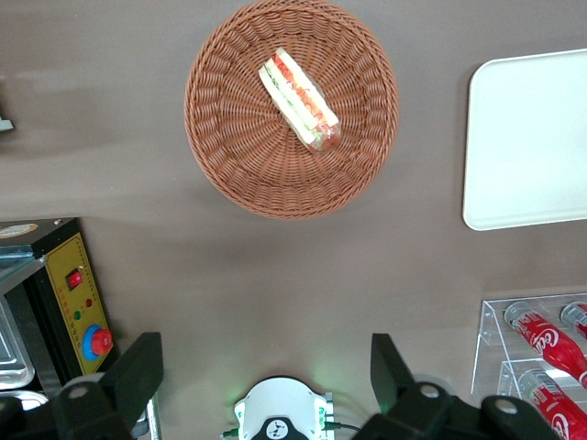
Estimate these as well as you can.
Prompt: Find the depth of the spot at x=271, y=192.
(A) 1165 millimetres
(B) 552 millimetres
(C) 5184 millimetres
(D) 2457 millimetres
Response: (B) 552 millimetres

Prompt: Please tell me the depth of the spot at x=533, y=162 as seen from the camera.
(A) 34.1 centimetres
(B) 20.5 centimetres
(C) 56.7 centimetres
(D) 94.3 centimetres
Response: (C) 56.7 centimetres

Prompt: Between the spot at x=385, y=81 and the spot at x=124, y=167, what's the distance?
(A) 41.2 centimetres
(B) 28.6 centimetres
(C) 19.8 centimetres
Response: (A) 41.2 centimetres

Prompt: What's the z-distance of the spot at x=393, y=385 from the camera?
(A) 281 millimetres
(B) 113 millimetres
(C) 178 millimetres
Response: (B) 113 millimetres

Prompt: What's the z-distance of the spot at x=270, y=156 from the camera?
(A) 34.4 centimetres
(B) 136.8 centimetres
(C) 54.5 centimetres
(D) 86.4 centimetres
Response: (C) 54.5 centimetres

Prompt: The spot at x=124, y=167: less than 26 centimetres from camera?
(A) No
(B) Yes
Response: (A) No

